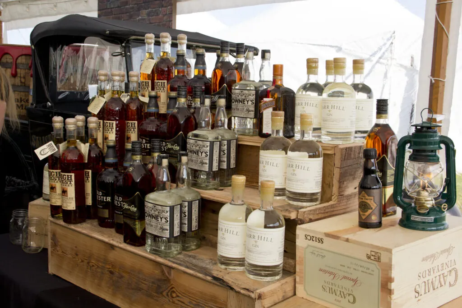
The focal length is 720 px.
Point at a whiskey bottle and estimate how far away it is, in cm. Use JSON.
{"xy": [384, 154], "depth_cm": 174.3}
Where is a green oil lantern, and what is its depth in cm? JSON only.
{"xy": [425, 178], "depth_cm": 167.3}
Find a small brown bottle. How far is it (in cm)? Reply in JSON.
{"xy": [370, 193], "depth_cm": 163.8}
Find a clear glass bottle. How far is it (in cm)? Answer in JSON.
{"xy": [163, 216], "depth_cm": 177.5}
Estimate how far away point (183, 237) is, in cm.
188.6
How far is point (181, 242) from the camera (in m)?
1.884
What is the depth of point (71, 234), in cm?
210.5
